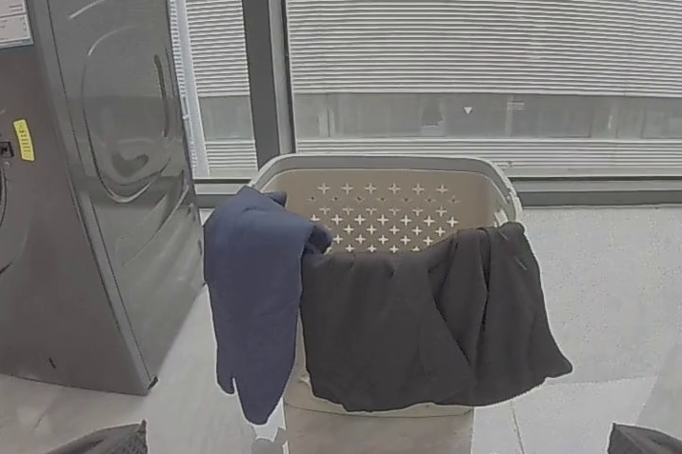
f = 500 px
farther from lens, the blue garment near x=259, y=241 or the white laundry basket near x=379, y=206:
The white laundry basket
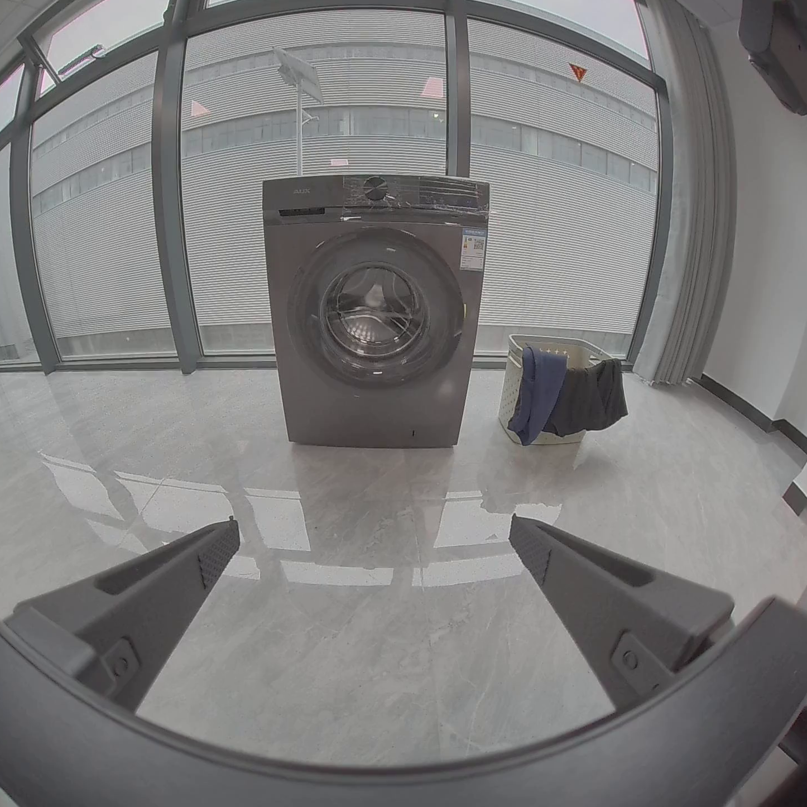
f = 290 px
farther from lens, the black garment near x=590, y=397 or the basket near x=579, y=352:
The basket
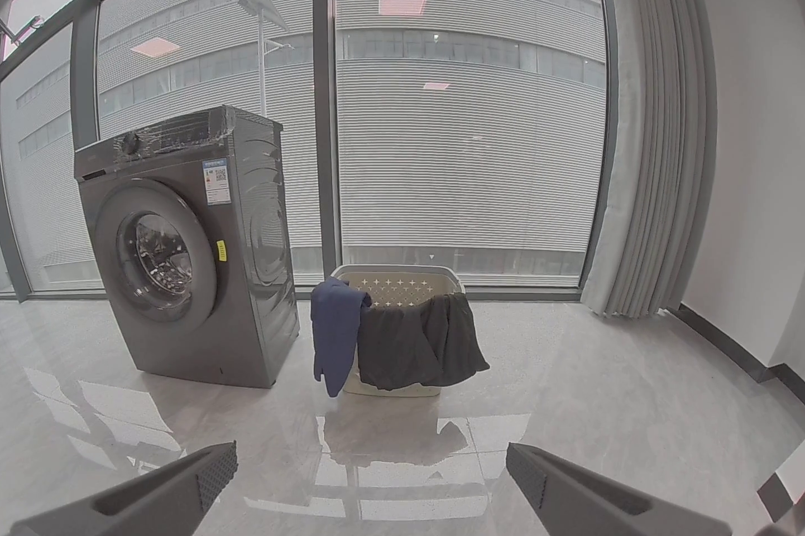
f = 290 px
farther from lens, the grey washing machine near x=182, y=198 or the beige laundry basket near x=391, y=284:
The beige laundry basket
